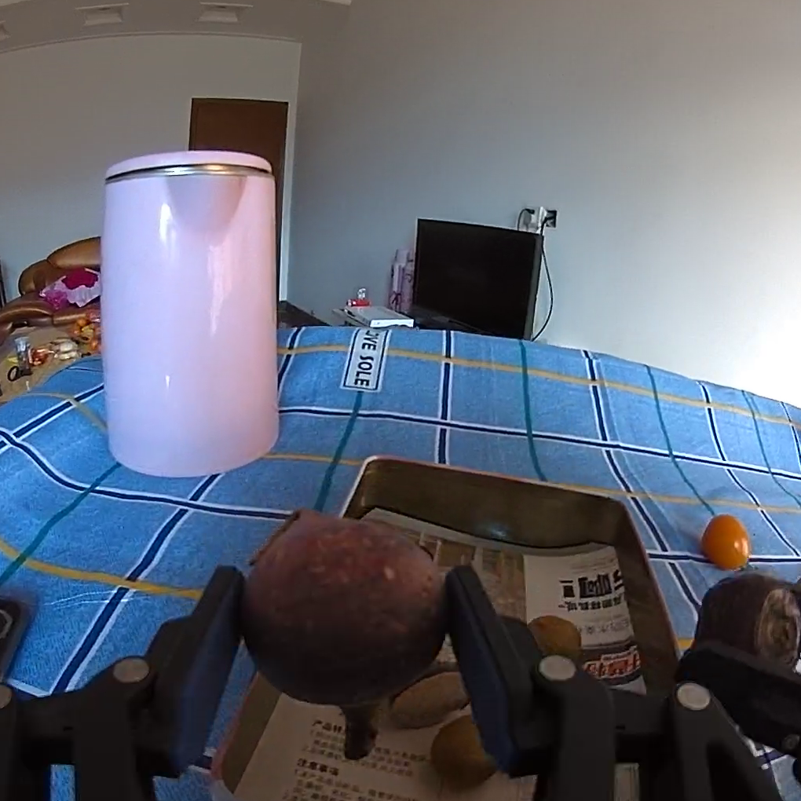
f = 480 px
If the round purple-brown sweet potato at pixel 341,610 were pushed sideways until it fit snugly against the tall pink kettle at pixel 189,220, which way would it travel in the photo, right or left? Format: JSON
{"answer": "left"}
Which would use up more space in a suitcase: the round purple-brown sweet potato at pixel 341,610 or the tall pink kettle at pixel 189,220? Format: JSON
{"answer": "the tall pink kettle"}
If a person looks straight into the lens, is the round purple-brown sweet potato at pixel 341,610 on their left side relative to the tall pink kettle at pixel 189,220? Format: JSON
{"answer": "yes"}
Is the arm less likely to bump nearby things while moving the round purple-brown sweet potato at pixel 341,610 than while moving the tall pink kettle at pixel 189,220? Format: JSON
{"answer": "yes"}
